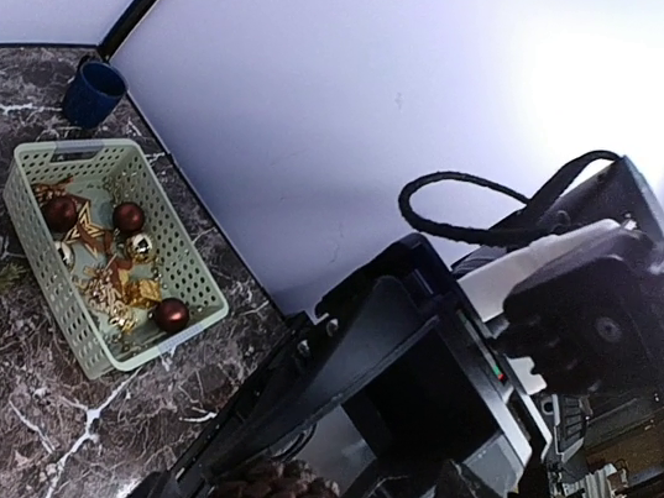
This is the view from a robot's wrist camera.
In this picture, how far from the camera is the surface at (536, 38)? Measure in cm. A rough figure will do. About 57 cm.
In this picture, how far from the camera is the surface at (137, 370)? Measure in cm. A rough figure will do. About 48 cm.
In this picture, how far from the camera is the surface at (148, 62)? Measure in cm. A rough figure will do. About 78 cm.
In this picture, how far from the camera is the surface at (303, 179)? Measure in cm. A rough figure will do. About 76 cm.
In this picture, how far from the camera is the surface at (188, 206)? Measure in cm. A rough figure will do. About 73 cm.
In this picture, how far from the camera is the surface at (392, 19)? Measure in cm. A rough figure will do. About 63 cm.
